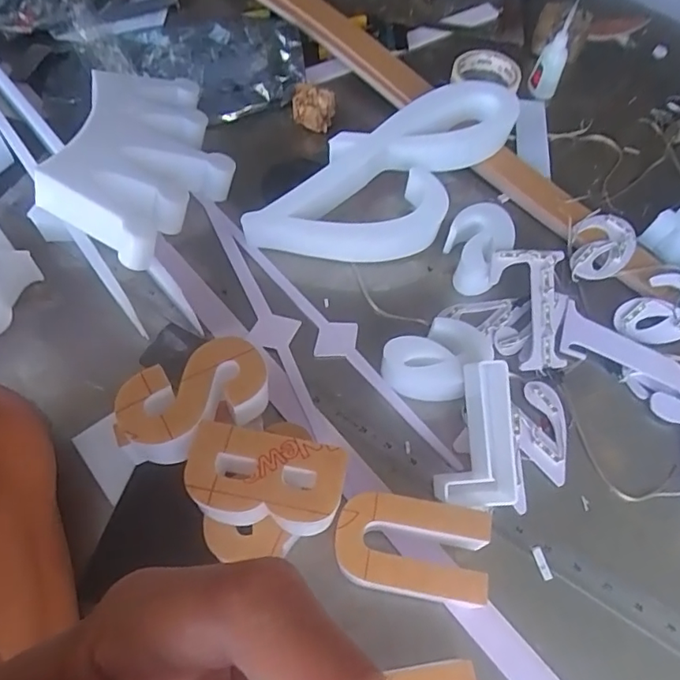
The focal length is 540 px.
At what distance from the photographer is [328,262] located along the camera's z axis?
0.581 m

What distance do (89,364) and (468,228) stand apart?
1.321ft

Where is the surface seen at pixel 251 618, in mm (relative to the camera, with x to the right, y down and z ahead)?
(-15, 47, 92)

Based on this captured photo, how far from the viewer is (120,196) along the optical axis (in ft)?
1.645

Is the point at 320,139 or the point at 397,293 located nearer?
the point at 397,293

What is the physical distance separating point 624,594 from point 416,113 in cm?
50.7

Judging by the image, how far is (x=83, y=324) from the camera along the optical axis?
1.771 ft

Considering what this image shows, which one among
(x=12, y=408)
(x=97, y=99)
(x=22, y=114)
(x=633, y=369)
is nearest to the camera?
(x=12, y=408)

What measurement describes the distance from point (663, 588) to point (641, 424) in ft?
0.461

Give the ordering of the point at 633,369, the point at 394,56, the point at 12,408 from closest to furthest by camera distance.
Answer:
1. the point at 12,408
2. the point at 633,369
3. the point at 394,56

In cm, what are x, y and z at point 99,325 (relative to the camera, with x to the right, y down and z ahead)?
(-24.0, -1.5, 54.1)

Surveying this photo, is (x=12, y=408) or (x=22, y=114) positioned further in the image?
(x=22, y=114)

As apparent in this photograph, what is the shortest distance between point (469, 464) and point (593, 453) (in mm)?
115

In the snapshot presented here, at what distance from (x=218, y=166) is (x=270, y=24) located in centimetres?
28.8

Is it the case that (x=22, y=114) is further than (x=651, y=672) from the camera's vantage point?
Yes

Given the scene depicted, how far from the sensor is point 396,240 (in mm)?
574

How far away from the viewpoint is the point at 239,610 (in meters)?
0.093

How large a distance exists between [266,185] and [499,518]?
459mm

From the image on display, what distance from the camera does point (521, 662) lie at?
1.296 feet

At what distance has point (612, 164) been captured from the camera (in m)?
0.665

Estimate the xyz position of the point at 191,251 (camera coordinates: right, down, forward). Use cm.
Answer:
(-18.3, -10.9, 66.9)

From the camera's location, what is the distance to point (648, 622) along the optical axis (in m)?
0.415

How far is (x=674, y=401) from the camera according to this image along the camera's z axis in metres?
0.505
